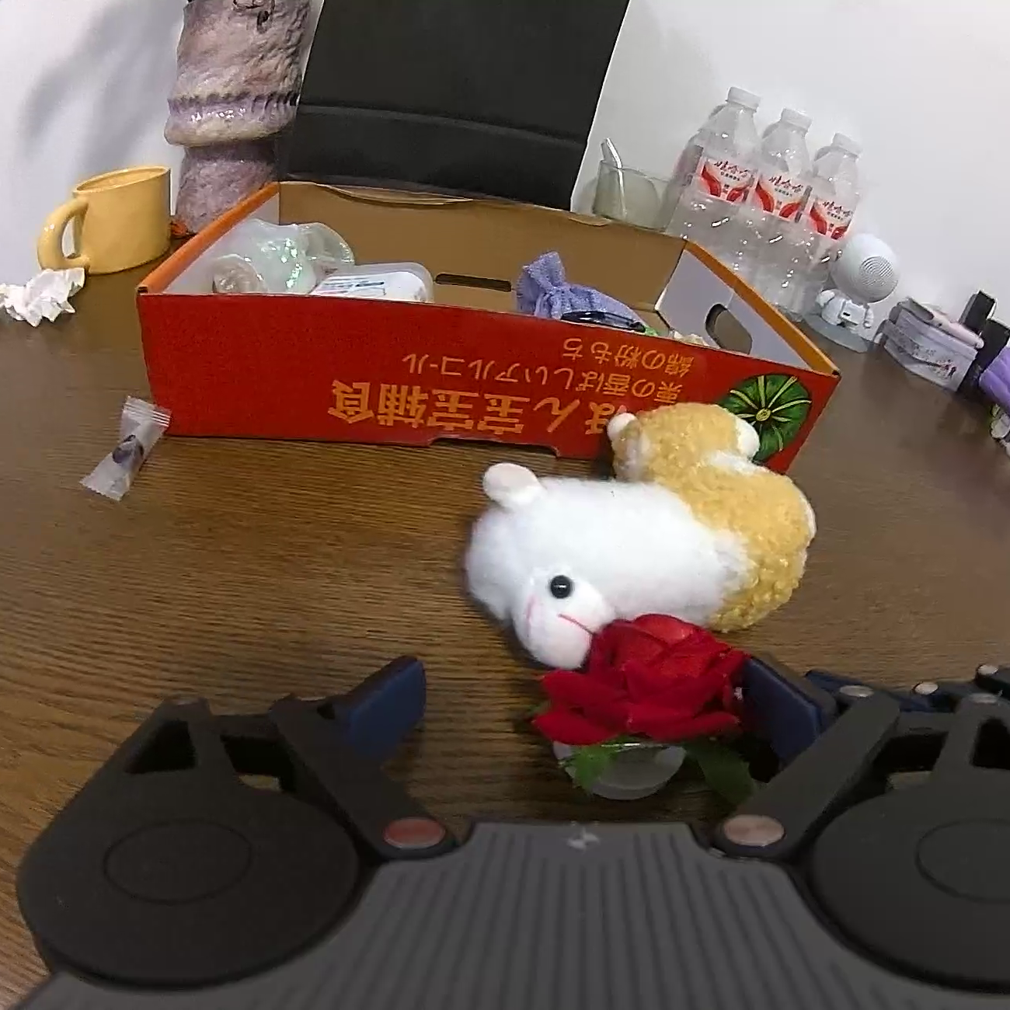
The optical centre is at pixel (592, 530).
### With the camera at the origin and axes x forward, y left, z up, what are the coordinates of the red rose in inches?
[5.3, -0.7, -1.5]

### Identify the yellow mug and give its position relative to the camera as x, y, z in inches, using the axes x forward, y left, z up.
[12.0, 14.2, 9.7]

